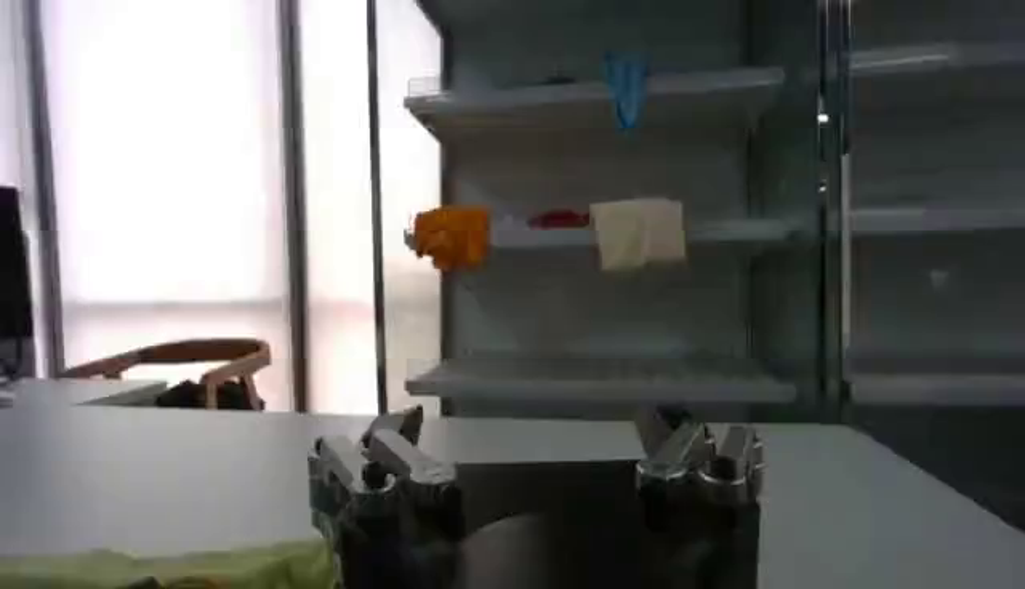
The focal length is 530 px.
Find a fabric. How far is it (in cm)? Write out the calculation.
Pixel: (638, 226)
Opposite edges: (595, 238), (683, 228)
Size in pixels = sqrt((683 - 595)**2 + (238 - 228)**2) = 89 px
Physical size ~ 19.5 cm
Distance = focal length * physical size / size in pixels = 530 * 19.5 / 89 = 116.1 cm
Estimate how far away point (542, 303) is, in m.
1.627
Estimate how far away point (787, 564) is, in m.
0.355
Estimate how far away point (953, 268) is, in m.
1.347
